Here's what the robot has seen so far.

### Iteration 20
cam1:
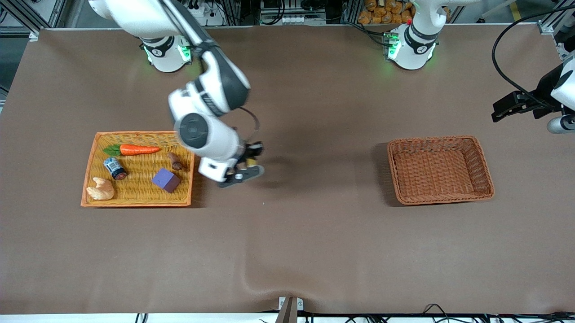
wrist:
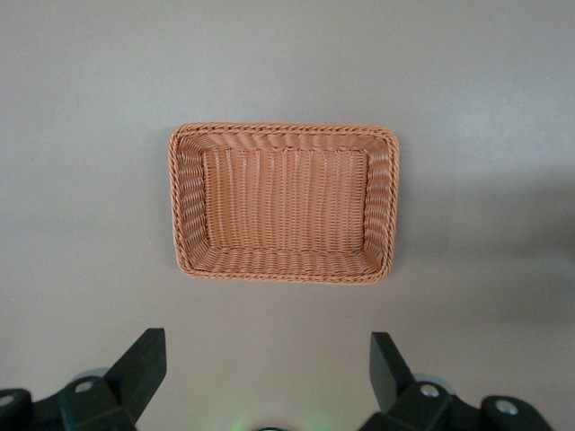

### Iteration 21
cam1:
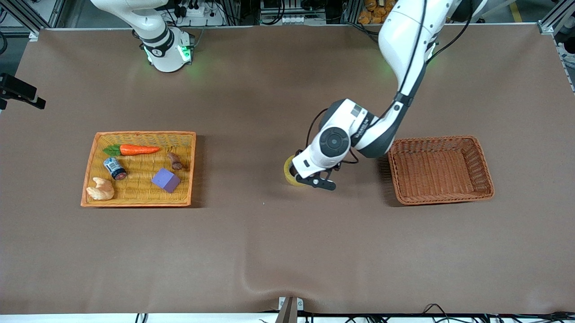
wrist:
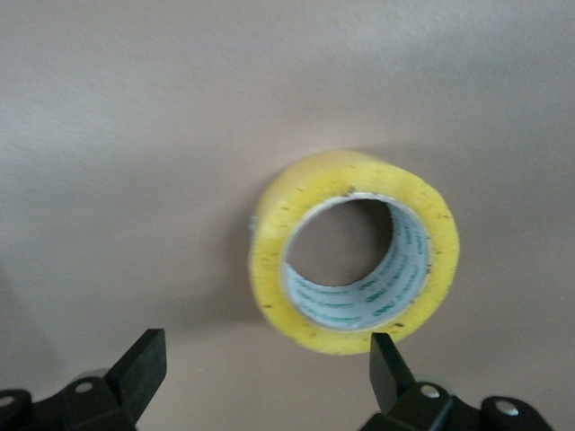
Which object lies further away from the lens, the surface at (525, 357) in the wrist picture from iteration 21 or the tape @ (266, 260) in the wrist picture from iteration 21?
surface at (525, 357) in the wrist picture from iteration 21

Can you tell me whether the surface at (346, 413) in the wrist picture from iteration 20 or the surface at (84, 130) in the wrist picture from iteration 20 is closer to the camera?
surface at (84, 130) in the wrist picture from iteration 20

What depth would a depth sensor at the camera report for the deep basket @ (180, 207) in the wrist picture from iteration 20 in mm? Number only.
546

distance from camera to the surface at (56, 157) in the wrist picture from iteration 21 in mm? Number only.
192

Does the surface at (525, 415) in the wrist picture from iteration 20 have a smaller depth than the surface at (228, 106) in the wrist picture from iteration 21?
Yes

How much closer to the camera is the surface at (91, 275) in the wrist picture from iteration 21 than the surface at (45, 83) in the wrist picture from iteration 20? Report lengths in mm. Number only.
352

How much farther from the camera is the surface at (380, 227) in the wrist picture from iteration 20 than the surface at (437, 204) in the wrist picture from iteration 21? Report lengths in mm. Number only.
379

